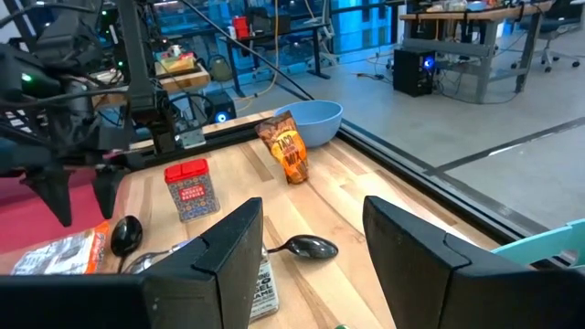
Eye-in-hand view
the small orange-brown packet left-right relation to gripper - left
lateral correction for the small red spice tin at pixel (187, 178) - left: 16.6 cm
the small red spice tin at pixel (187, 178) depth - 44.4 cm
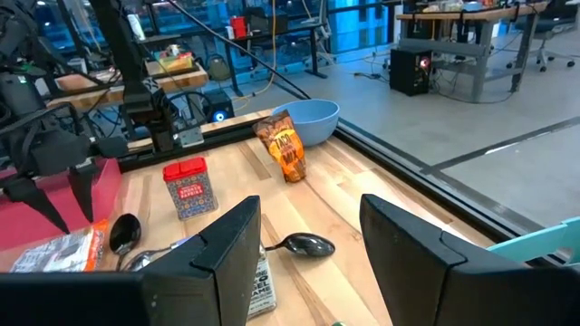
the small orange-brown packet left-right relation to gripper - left
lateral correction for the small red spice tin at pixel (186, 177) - left: 16.5 cm
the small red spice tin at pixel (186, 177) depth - 44.4 cm
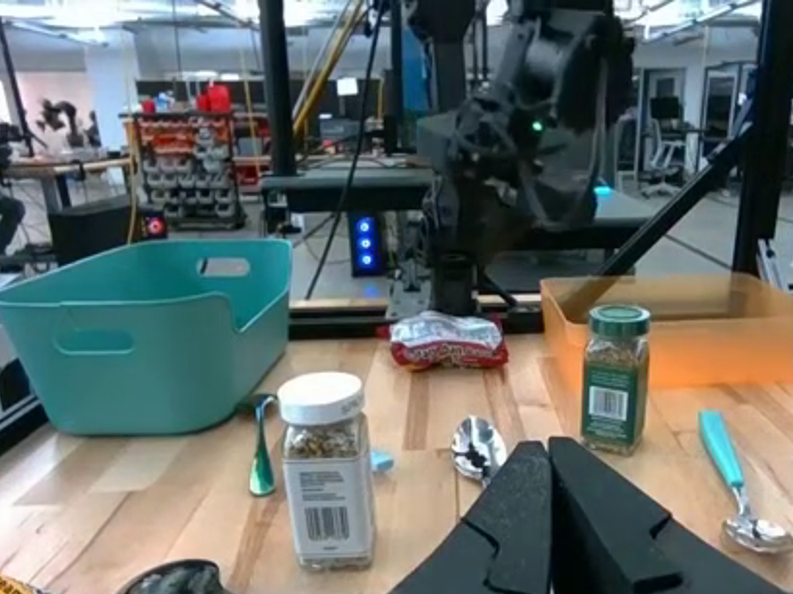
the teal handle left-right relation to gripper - right
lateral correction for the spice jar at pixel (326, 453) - left: 9.5 cm
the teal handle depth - 46.7 cm
